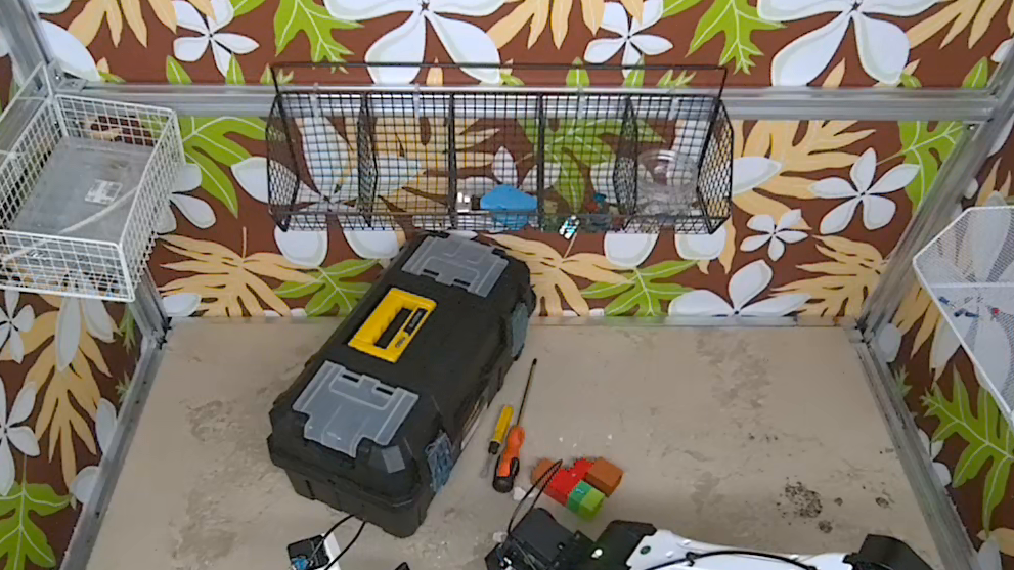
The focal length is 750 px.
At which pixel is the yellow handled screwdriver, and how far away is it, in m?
(504, 420), 1.092 m
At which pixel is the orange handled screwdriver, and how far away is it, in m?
(512, 448), 1.060 m
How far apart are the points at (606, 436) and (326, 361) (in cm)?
41.9
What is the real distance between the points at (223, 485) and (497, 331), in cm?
43.3
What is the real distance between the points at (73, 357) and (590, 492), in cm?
73.4
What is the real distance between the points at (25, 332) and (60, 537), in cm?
28.7
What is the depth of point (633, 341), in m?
1.213
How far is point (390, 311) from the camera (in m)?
1.004
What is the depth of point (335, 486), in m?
0.906
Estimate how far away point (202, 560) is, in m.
0.966
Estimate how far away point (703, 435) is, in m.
1.091
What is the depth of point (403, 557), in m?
0.969
